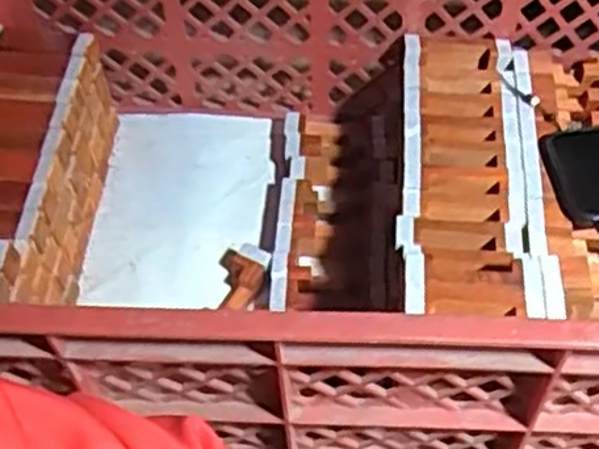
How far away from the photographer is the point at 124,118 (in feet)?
2.33

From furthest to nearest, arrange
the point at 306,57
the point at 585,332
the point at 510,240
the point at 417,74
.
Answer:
the point at 306,57
the point at 417,74
the point at 510,240
the point at 585,332

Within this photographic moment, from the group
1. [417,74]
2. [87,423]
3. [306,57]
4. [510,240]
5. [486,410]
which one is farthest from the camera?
[306,57]

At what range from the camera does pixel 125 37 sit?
2.157 ft

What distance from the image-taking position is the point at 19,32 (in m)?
0.64

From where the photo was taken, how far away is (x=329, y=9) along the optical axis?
631 millimetres

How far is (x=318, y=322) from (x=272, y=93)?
0.35 meters

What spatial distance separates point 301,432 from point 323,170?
0.22m

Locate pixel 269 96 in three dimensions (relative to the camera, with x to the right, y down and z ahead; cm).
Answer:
(-2.3, -10.4, 71.1)

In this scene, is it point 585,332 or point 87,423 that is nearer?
point 87,423

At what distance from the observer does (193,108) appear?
0.72 metres

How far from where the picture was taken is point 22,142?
573 millimetres

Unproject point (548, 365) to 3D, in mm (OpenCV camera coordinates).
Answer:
(123, 69, 401)

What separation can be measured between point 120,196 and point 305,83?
0.17 meters

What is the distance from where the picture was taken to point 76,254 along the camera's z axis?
60.4 centimetres

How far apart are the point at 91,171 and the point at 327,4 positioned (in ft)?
0.69

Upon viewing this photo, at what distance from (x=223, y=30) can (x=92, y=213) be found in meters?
0.17

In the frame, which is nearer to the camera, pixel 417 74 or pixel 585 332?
pixel 585 332

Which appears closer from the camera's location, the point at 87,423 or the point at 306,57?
the point at 87,423

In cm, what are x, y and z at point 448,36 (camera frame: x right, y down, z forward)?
(11.2, -13.9, 63.3)

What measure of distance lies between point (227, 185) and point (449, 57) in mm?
196

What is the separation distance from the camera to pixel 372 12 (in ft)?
2.07

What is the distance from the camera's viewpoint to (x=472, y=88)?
23.74 inches
